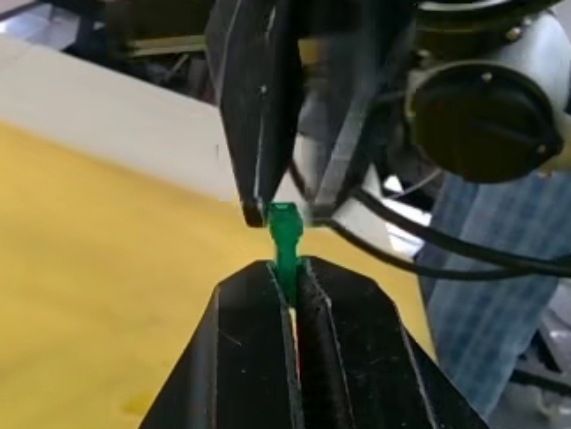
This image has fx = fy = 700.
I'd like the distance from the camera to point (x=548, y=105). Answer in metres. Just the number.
0.293
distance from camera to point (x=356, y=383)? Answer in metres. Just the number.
0.068
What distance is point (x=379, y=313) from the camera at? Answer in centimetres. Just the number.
7.9
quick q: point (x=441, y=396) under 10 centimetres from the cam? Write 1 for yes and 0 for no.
1
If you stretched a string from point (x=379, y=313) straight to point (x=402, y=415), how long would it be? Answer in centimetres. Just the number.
1.5
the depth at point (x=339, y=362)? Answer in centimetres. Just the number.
7.1
